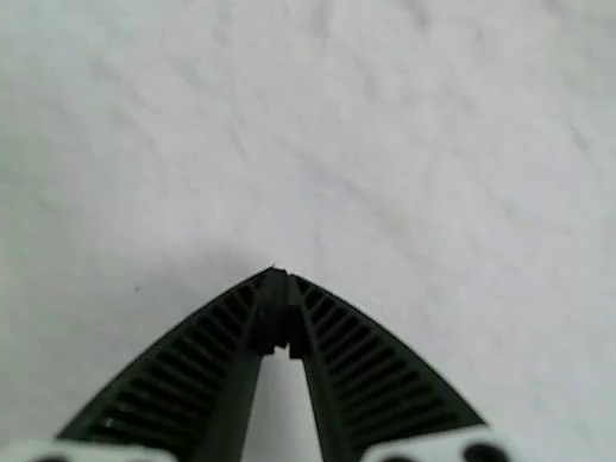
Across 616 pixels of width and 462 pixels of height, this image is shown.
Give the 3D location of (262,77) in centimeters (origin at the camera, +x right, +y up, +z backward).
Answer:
(-1.2, 4.2, -14.5)

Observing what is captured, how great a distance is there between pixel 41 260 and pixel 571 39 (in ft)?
0.495

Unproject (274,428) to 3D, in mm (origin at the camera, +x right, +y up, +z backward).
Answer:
(-8, -48, -134)

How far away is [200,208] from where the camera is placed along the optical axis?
14.3 cm

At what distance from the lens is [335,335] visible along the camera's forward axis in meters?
0.103

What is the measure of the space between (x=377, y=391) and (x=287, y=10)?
106 millimetres

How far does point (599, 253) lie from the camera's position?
5.07 inches

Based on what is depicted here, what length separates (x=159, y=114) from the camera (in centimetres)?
14.8

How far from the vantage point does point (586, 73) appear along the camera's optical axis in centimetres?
13.4

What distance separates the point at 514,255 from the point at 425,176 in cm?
2.9

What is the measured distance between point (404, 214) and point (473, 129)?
0.092ft

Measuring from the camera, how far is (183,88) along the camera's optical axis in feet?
0.484

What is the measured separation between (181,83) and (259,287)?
6.4 cm

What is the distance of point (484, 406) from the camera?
12.9 centimetres

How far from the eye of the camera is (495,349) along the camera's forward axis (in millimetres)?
130

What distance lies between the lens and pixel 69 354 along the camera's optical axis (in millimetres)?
143

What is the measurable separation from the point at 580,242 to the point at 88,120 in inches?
5.23

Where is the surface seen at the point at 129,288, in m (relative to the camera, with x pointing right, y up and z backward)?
(-0.047, -0.015, -0.143)
